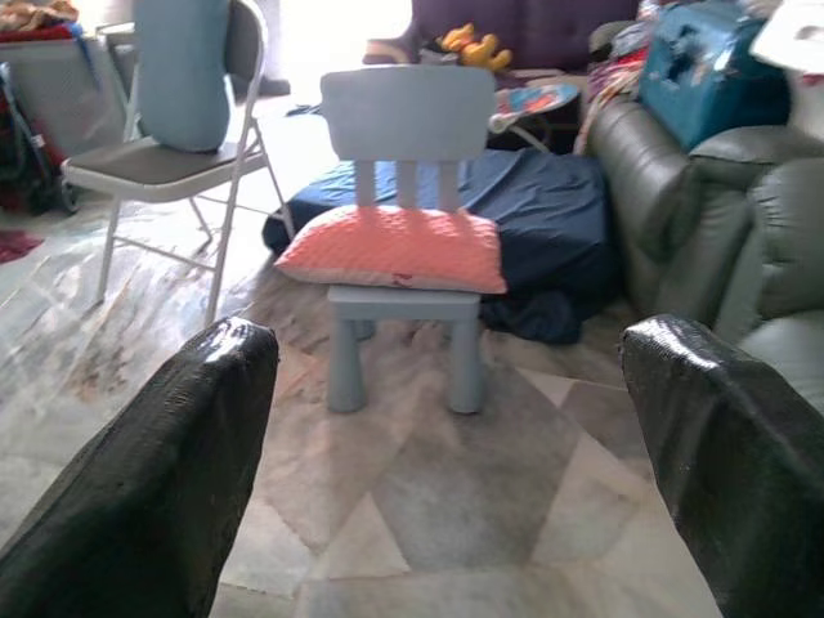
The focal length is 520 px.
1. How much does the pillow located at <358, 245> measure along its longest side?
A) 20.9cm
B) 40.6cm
B
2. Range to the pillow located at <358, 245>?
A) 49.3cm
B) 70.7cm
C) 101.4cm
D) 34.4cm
C
